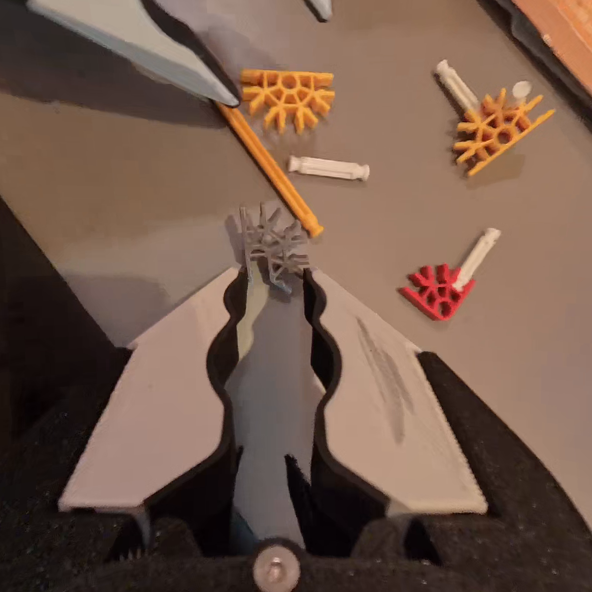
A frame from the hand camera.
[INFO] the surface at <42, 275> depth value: 13 centimetres
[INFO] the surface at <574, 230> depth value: 19 centimetres
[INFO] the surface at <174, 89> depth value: 16 centimetres
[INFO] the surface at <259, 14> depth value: 17 centimetres
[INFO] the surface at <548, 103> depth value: 20 centimetres
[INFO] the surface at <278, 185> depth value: 16 centimetres
